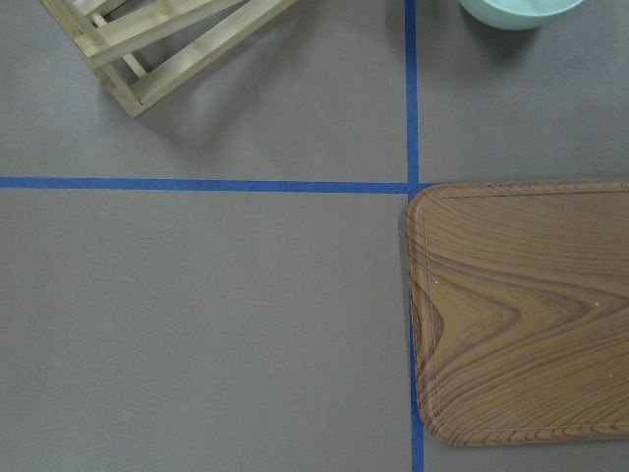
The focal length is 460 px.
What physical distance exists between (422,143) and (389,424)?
0.238 metres

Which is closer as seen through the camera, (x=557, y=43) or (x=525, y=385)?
(x=525, y=385)

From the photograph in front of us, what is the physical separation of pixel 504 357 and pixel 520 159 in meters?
0.170

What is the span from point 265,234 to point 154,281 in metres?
0.100

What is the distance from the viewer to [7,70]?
41.0 centimetres

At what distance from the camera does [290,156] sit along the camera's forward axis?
400 millimetres

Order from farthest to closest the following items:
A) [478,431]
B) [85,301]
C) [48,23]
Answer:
1. [48,23]
2. [85,301]
3. [478,431]

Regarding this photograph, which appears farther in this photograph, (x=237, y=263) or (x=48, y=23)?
(x=48, y=23)

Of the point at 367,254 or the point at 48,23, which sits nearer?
the point at 367,254

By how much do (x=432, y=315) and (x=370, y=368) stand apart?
67 mm

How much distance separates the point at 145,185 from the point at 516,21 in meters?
0.339

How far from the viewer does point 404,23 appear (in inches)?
16.62

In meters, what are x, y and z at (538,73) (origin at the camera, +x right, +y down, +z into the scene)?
(0.202, -0.150, 0.414)

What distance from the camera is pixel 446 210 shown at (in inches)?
14.84

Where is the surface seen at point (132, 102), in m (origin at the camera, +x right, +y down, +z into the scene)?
(-0.153, -0.113, 0.381)

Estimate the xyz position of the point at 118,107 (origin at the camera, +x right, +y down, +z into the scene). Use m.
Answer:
(-0.175, -0.116, 0.406)

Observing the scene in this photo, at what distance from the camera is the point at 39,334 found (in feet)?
1.233

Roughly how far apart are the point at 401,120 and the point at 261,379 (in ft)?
0.826

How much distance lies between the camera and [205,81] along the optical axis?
41.0 cm

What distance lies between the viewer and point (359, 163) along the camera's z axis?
399 mm

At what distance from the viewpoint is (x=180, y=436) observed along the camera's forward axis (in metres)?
0.364

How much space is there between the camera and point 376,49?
1.369ft

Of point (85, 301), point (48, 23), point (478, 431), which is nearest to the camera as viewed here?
point (478, 431)
